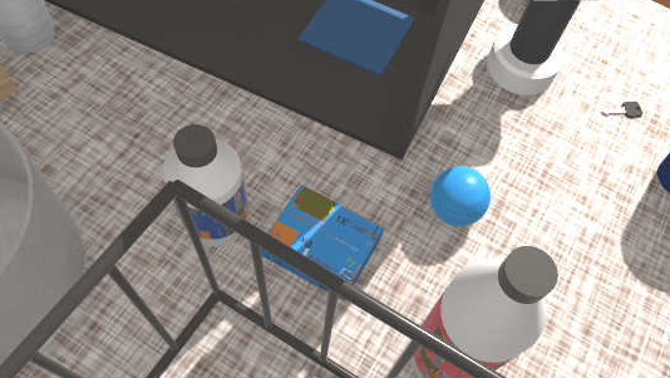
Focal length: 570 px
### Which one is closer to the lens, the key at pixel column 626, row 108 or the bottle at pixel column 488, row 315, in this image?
bottle

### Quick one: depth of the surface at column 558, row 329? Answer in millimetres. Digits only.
499

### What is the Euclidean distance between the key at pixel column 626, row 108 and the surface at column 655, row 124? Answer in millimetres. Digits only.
36

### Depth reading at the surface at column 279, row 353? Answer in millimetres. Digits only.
477

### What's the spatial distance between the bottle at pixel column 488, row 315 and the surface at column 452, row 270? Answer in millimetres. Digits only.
191

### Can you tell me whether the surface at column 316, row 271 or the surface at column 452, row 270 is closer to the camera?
surface at column 316, row 271

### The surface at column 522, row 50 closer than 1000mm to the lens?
yes

